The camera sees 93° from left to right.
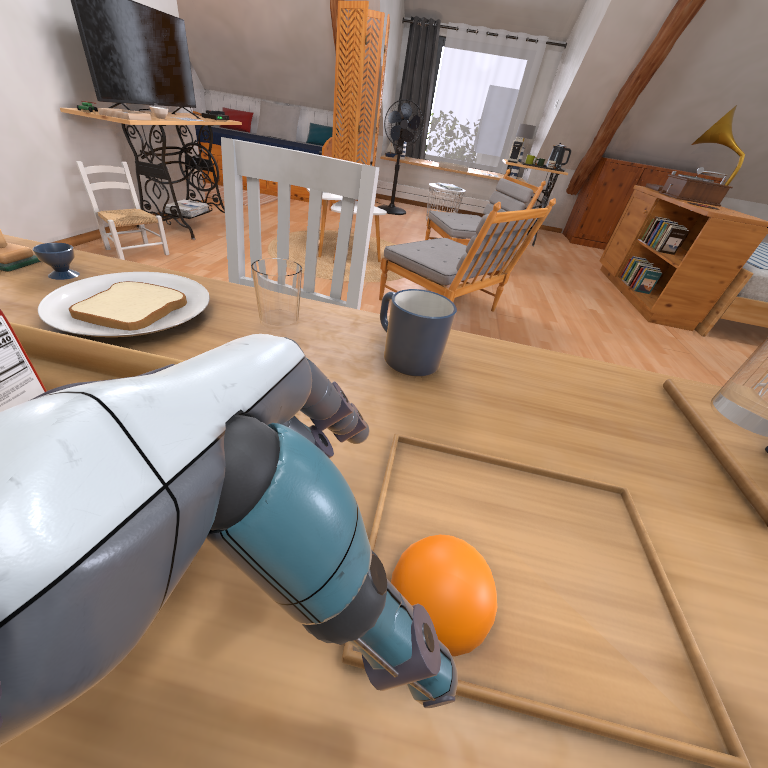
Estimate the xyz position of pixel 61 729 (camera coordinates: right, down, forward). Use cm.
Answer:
(-16.7, 17.9, 18.7)

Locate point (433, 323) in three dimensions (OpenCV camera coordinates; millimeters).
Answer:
(59, -72, 431)

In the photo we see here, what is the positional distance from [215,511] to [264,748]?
19.8 centimetres

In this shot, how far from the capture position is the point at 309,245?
39.24 inches

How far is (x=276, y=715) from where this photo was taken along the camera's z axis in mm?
202

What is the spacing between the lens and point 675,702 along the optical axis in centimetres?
22.9

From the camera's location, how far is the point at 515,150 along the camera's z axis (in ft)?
12.884

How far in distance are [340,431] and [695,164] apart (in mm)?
6050

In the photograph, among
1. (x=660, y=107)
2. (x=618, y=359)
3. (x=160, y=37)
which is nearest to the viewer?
(x=618, y=359)

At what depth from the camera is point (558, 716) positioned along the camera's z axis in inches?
8.27

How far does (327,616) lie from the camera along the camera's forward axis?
0.104 meters

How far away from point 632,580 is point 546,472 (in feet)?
0.352

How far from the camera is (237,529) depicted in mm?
89

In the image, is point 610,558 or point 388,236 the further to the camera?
point 388,236

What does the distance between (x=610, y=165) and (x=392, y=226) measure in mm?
2626

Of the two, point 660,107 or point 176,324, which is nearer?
point 176,324

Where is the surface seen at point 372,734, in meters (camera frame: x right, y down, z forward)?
(-0.006, 0.196, 0.201)

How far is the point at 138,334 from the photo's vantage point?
1.457 ft

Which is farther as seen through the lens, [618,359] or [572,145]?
[572,145]

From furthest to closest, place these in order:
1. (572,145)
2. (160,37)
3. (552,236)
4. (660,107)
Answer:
(552,236) → (572,145) → (660,107) → (160,37)

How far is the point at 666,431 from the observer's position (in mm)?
464

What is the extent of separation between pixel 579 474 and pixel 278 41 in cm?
547.6

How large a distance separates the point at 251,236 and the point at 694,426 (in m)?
1.070
